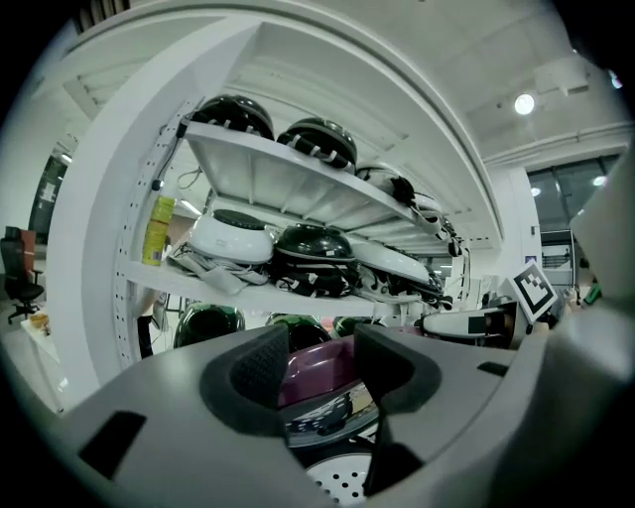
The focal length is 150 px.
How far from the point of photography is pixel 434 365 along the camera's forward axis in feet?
0.13

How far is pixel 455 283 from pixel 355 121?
4138 millimetres

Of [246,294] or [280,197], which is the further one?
[280,197]

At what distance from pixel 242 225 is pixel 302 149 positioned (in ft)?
0.93

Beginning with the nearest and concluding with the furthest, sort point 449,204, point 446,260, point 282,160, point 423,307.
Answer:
1. point 282,160
2. point 423,307
3. point 449,204
4. point 446,260

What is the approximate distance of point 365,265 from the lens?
0.61 meters

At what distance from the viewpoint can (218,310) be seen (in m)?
0.57

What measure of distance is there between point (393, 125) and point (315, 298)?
157.6cm

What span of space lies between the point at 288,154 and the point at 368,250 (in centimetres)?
48.3

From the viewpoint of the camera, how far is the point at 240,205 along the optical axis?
835 mm

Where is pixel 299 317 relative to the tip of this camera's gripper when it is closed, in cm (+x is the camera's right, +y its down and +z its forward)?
(-10.8, 26.9, 59.2)

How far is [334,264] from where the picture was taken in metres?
0.43

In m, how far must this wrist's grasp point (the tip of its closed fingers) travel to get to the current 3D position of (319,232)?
0.39

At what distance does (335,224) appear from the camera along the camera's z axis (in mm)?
1034

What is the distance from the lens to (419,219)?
605mm

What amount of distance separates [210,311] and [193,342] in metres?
0.17

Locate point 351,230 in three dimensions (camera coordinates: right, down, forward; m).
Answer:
(0.234, -0.153, 1.063)

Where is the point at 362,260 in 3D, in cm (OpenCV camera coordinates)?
(18.5, 3.7, 62.6)

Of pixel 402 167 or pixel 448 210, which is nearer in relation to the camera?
pixel 402 167

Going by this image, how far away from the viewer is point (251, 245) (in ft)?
1.28

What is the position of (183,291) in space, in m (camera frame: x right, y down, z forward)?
(-0.322, 0.093, 0.276)

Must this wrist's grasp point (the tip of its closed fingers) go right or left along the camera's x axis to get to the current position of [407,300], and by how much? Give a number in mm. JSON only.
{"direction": "right", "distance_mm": 328}

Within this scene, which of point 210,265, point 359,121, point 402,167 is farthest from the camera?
point 402,167

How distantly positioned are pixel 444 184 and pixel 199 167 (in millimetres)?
2488

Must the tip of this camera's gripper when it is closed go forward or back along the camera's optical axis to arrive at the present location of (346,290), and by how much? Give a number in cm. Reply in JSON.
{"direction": "forward", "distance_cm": 39.1}

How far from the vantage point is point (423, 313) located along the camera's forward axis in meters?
0.62

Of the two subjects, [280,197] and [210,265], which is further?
[280,197]
